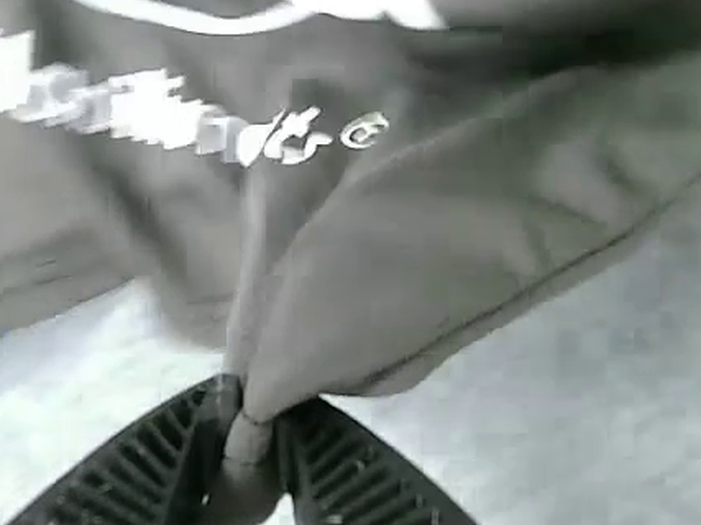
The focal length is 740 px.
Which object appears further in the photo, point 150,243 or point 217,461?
point 150,243

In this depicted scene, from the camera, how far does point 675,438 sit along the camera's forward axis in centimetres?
24.3

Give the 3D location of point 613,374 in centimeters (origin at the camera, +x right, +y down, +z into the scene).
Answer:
(8.1, 3.5, 24.2)

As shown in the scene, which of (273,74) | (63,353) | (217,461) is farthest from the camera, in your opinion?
(63,353)

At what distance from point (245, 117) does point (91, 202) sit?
0.044 m

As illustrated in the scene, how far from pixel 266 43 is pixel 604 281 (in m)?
0.130

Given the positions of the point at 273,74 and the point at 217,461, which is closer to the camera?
the point at 217,461

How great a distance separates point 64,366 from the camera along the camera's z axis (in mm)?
239

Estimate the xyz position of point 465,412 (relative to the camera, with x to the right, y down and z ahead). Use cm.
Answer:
(3.6, 4.8, 24.2)

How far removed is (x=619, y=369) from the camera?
24.2 cm

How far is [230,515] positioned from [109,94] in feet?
0.400

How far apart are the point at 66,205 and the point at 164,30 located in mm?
50

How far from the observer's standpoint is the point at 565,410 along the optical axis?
0.795 feet

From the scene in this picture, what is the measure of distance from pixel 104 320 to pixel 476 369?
4.77 inches

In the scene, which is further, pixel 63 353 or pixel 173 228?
pixel 63 353

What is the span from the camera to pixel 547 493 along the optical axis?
24.3cm

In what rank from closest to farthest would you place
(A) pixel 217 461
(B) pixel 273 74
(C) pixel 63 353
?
(A) pixel 217 461, (B) pixel 273 74, (C) pixel 63 353

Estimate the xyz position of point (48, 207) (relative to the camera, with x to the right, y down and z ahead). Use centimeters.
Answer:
(-7.6, -1.4, 18.2)

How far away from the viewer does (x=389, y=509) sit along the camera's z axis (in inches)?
3.28

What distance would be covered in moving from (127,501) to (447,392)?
0.559ft

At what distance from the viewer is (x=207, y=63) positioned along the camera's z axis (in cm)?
18.4

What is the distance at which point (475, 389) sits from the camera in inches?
9.52

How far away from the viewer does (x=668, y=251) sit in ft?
0.792
